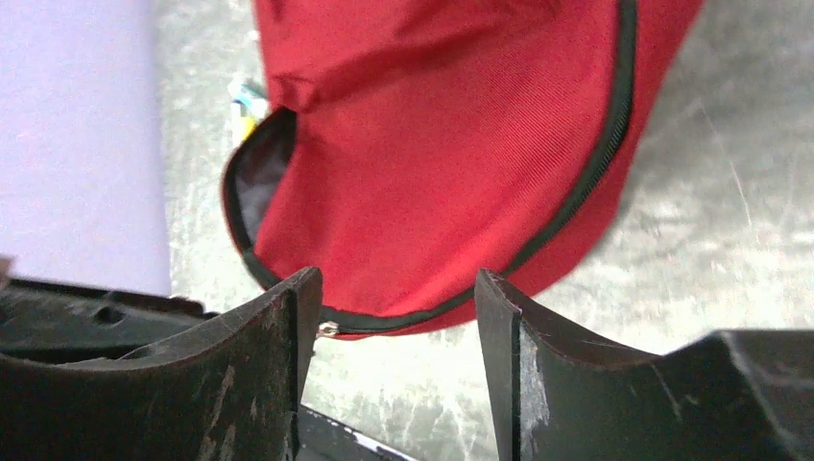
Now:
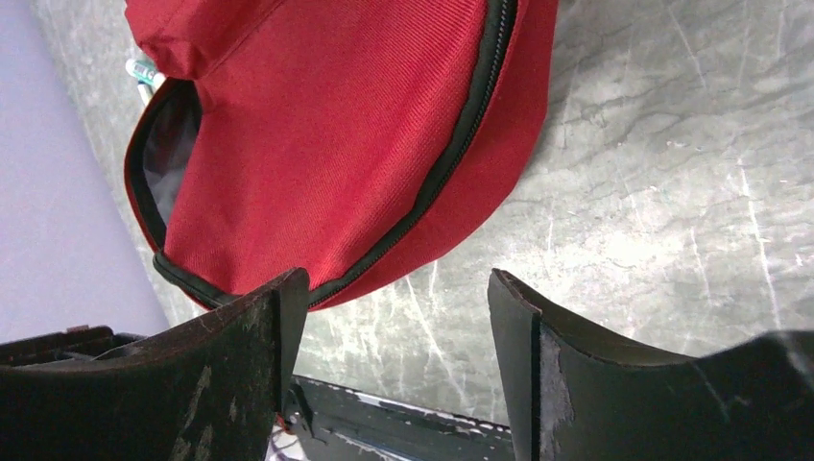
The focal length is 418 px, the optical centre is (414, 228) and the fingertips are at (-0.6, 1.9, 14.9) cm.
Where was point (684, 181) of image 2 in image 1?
[721, 299]
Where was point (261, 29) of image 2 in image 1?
[380, 92]
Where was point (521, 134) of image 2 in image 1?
[590, 230]
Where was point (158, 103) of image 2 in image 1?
[267, 125]
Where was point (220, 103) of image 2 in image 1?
[316, 137]
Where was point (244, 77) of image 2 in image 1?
[349, 123]
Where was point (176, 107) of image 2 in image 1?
[274, 131]
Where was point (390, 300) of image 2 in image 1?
[419, 347]
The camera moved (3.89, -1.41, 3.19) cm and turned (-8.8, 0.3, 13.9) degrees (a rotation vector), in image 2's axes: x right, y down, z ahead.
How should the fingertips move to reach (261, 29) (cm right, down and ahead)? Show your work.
Same point in image 1: (380, 92)
Lens distortion: small
Corrected for the turn = (380, 92) rotated by (8.8, -0.3, -13.9) degrees = (334, 31)
Parallax in x = 334 - 261 = 73 px
Pixels from centre = 334 - 414 = -80 px
Depth = (focal length * move right - pixels from centre * move ahead) / parallax = (418 * 3.89 - (-80) * 3.19) / 73 = (1626.02 - (-255.2)) / 73 = 1881.22 / 73 = 25.8 cm
Right of the camera: about -9.6 cm
Down from the camera: about -12.4 cm
Offset = (right, down, depth) - fingertips = (-9.6, -12.4, 25.8) - (-0.6, 1.9, 14.9) = (-9.0, -14.3, 10.9) cm
Would closing now pinch that exact spot? no
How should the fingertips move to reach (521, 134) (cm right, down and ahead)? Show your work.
Same point in image 1: (590, 230)
Lens distortion: small
Corrected for the turn = (590, 230) rotated by (8.8, -0.3, -13.9) degrees = (578, 123)
Parallax in x = 578 - 521 = 57 px
Pixels from centre = 578 - 414 = 164 px
Depth = (focal length * move right - pixels from centre * move ahead) / parallax = (418 * 3.89 - 164 * 3.19) / 57 = (1626.02 - 523.16) / 57 = 1102.86 / 57 = 19.3 cm
Right of the camera = (x - centre x) * depth / focal length = (521 - 414) * 19.3 / 418 = 4.9 cm
Down from the camera = (y - centre y) * depth / focal length = (134 - 228) * 19.3 / 418 = -4.3 cm
Offset = (right, down, depth) - fingertips = (4.9, -4.3, 19.3) - (-0.6, 1.9, 14.9) = (5.5, -6.2, 4.4) cm
Would closing now pinch that exact spot? no
